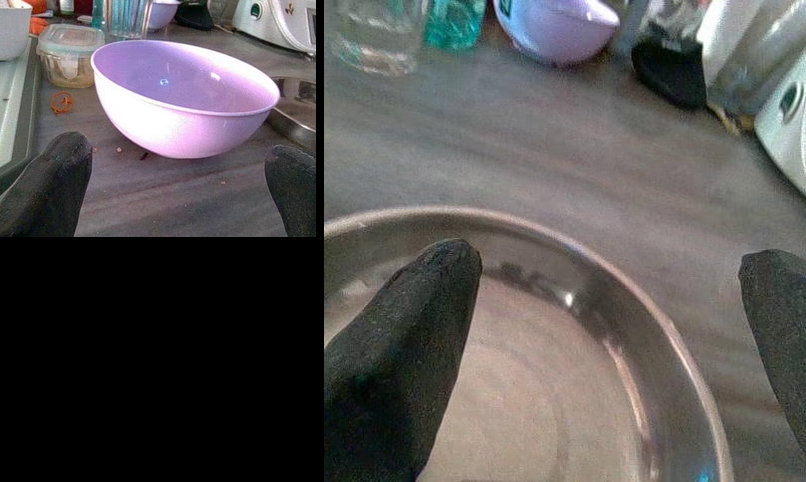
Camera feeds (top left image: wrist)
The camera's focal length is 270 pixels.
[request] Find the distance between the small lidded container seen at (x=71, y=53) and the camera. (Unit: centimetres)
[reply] 26.0 cm
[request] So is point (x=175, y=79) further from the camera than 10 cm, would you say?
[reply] yes
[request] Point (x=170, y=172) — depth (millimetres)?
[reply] 196 mm
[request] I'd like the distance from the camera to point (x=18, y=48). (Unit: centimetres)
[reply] 26.7 cm
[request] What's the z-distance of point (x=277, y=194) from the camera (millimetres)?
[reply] 90 mm
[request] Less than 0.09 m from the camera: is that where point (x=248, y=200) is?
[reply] no
